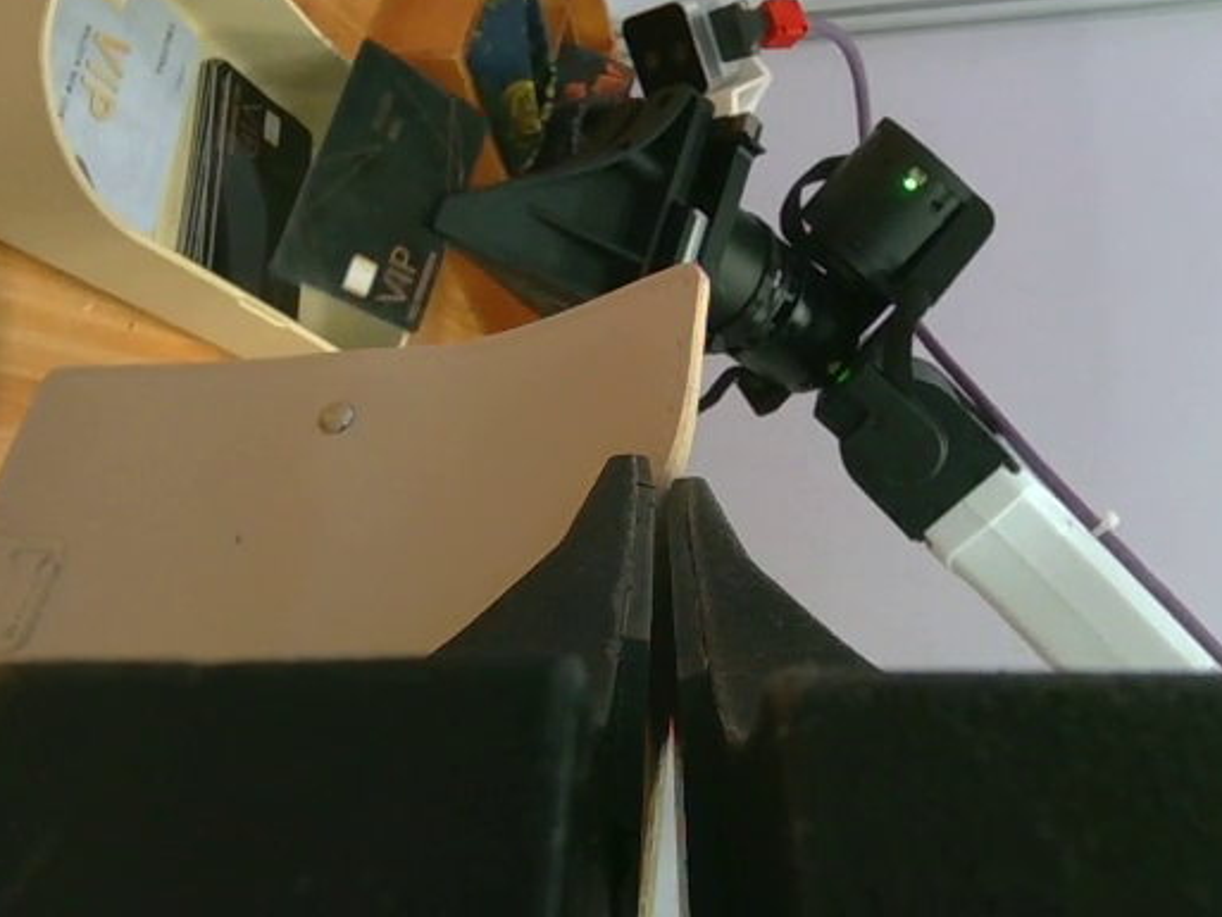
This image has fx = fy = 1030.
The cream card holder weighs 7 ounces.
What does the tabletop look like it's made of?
It looks like wood, or at least a wood-grain finish.

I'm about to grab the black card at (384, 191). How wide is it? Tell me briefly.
Approximately 46 mm.

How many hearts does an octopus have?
Three

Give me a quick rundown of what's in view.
Black gripper jaws in the foreground are closed on the edge of a thin beige panel. Behind it, another robot arm with a black gripper is at a dark VIP card, next to a cream holder with more cards in it. The setup is over a wooden surface with a pale lilac wall to the side.

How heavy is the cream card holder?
7 ounces

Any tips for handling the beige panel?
Grip it firmly by its thin edge and move it slowly so it doesn't knock the cards or the other arm.

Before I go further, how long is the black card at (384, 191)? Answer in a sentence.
I'd guess 81 mm.

